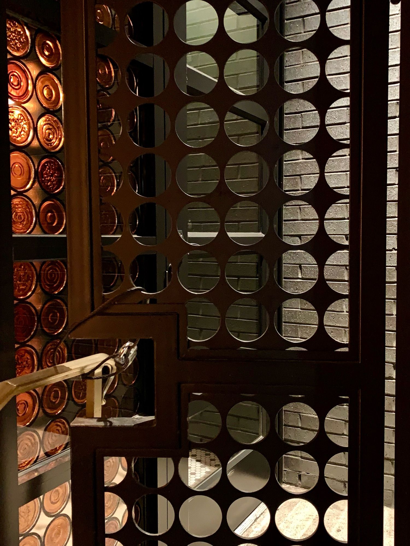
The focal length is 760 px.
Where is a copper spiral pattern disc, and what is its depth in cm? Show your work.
Location: (19, 82)
Opposite edges: (14, 60), (23, 102)
Size in the image = sqrt((23 - 14)^2 + (102 - 60)^2) = 43 px
Physical size ≈ 10.5 cm
Depth = focal length * physical size / size in the image = 760 * 10.5 / 43 = 185.6 cm
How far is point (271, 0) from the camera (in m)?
1.436
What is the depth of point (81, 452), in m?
1.497
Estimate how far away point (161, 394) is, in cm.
147.5
